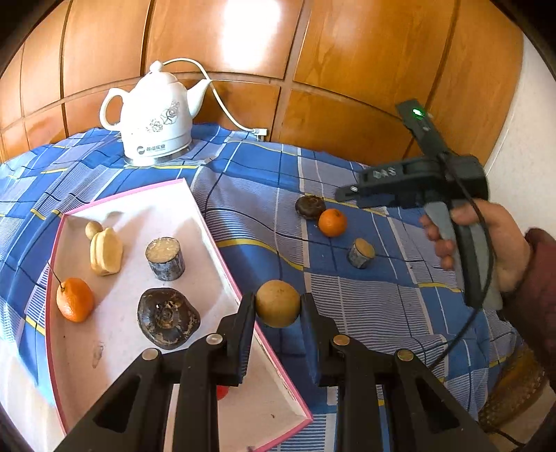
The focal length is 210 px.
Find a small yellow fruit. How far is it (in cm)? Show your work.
Position in the image: (277, 300)
Edges: (278, 280), (278, 327)
Span in pixels = 327 − 280 = 47 px
True span ≈ 2.6 cm
Distance = focal length × true span ÷ span in pixels = 210 × 2.6 ÷ 47 = 11.6 cm
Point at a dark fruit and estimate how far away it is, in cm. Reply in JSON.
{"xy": [166, 317], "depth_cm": 13.6}
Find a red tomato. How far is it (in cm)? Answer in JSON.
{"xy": [222, 394], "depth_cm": 11.7}
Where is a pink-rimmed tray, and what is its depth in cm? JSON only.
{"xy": [259, 413], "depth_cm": 12.3}
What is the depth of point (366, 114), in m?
0.440
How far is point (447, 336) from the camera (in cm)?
19.6
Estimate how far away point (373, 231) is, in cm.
32.3
